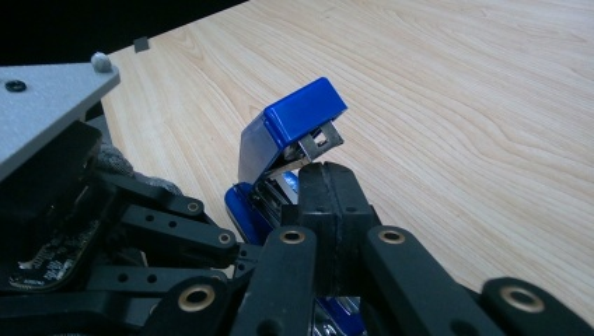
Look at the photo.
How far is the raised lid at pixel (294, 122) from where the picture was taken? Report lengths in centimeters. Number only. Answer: 9.2
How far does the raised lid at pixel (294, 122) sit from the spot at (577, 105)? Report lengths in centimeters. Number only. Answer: 24.8
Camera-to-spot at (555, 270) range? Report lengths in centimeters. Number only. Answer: 14.9
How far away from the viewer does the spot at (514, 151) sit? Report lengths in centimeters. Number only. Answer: 20.4
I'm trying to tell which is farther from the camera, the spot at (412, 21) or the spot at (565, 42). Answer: spot at (412, 21)
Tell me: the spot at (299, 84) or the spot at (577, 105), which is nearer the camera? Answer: spot at (577, 105)
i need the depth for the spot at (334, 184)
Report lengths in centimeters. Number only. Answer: 9.7
